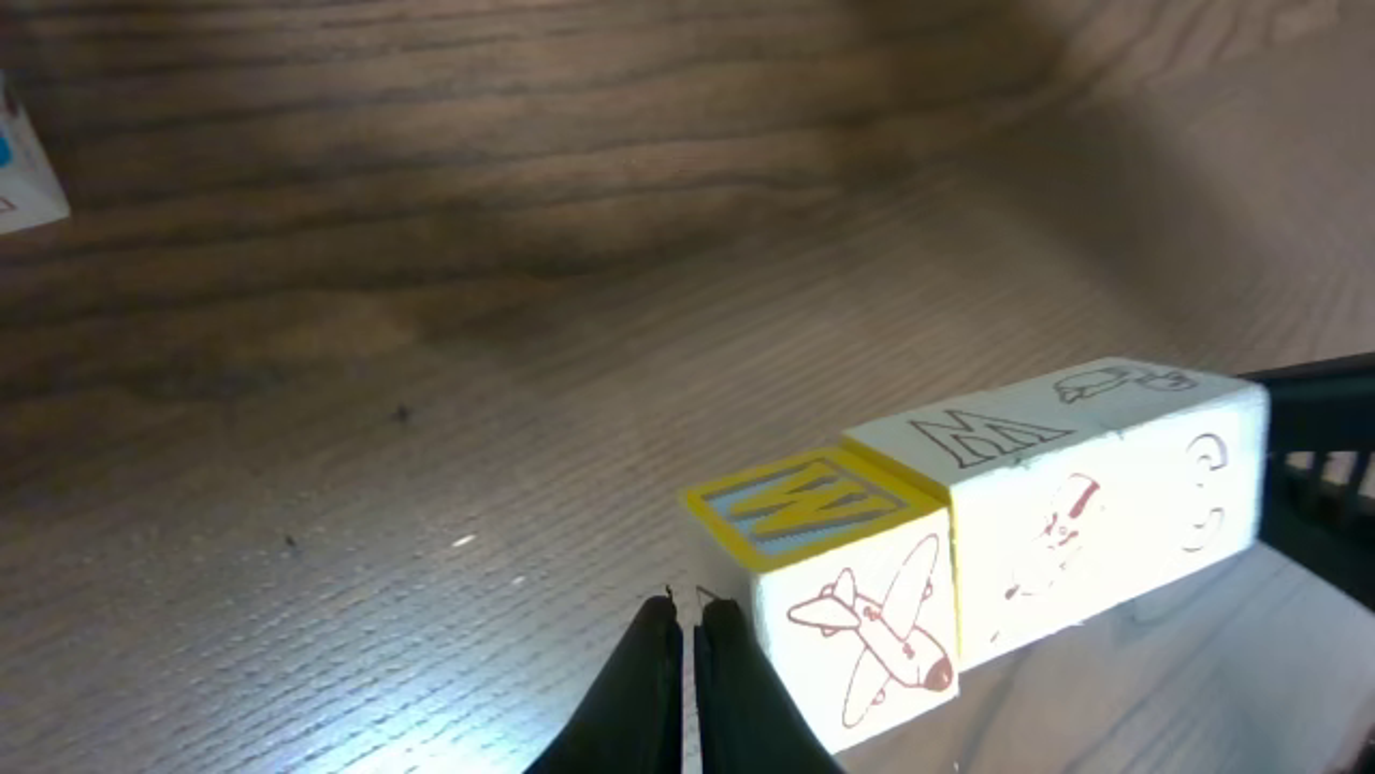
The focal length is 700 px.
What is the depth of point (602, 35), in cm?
20.7
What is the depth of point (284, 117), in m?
0.166
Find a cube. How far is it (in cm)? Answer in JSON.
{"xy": [31, 190], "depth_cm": 13.0}
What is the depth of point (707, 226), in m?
0.218
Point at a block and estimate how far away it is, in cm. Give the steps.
Pixel: (823, 534)
Edge pixels: (796, 457), (883, 729)
Size in the image = √((883 - 796)² + (729 - 457)²) = 286 px
Physical size ≈ 4.0 cm
Distance = focal length × physical size / size in the image = 700 × 4.0 / 286 = 9.8 cm
